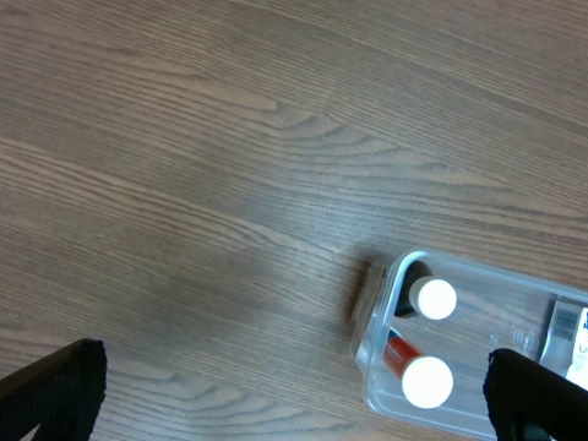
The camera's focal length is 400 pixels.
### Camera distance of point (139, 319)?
0.38 metres.

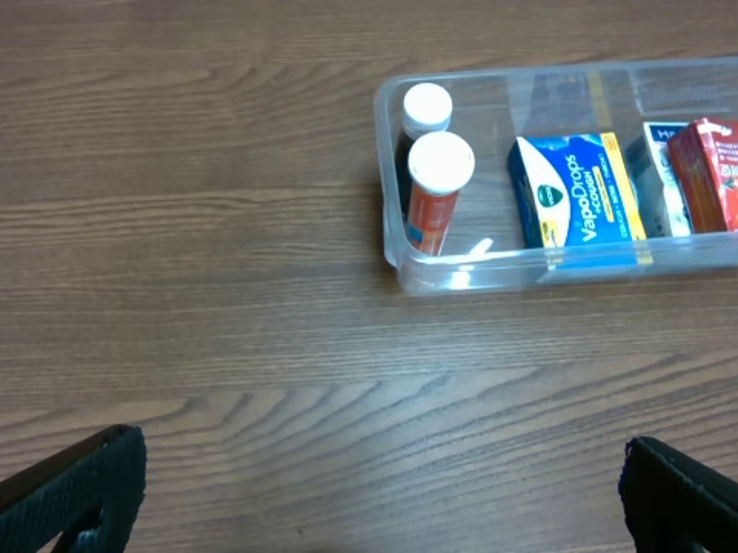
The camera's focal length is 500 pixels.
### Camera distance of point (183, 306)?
0.37 metres.

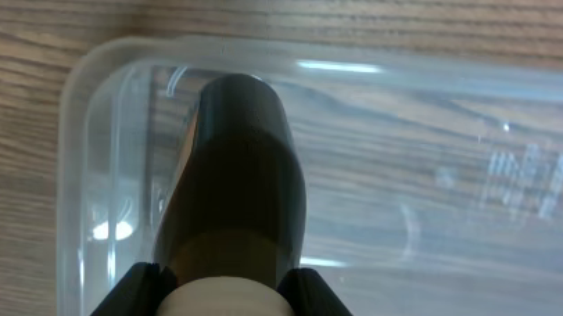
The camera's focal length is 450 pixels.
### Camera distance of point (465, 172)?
0.24 metres.

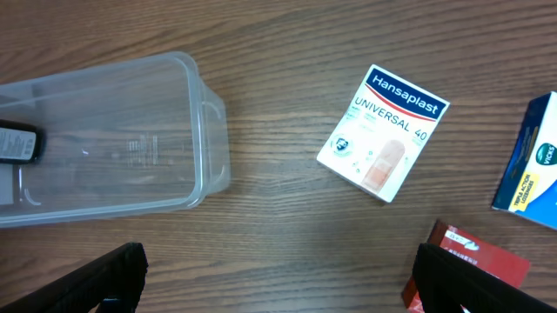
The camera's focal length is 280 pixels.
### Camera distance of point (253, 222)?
0.32 metres.

